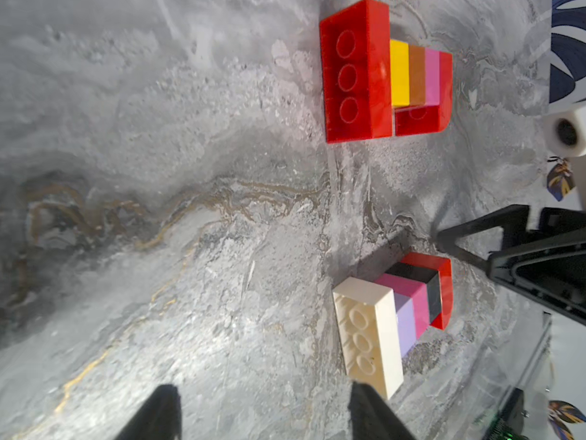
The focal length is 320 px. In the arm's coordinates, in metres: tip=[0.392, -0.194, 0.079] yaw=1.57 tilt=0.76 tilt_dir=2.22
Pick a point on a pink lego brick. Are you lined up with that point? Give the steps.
Pink lego brick: at (406, 287)
Spot straight below the gripper: (183, 338)
Offset right in the picture ≈ 0.153 m
Offset up in the picture ≈ 0.003 m
Picture right, in the arm's axes = (cos(yaw), sin(yaw)) = (cos(1.57), sin(1.57)) = (0.001, 1.000)
Picture up, in the arm's axes = (-sin(yaw), cos(yaw)) = (-1.000, 0.001)
Move = offset right × picture right + offset up × picture up = 0.153 × (0.001, 1.000) + 0.003 × (-1.000, 0.001) = (-0.003, 0.153) m
Goal = tip + move = (0.392, -0.194) + (-0.003, 0.153) = (0.389, -0.041) m
Distance to move = √((-0.003)² + 0.153²) = 0.153 m
Lined up (within 0.02 m)? 0.153 ≥ 0.02, so no
